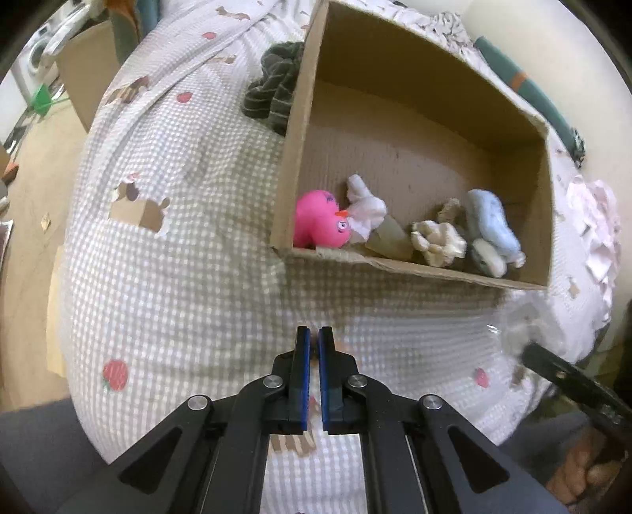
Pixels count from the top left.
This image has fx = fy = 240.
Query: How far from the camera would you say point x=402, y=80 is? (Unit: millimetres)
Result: 174 millimetres
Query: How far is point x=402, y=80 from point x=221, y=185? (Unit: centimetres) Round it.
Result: 20 centimetres
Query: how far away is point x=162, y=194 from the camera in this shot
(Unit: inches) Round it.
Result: 7 inches
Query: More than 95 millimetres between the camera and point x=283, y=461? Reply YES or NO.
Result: YES
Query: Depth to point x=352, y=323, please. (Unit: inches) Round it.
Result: 7 inches
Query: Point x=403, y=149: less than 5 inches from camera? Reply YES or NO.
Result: NO
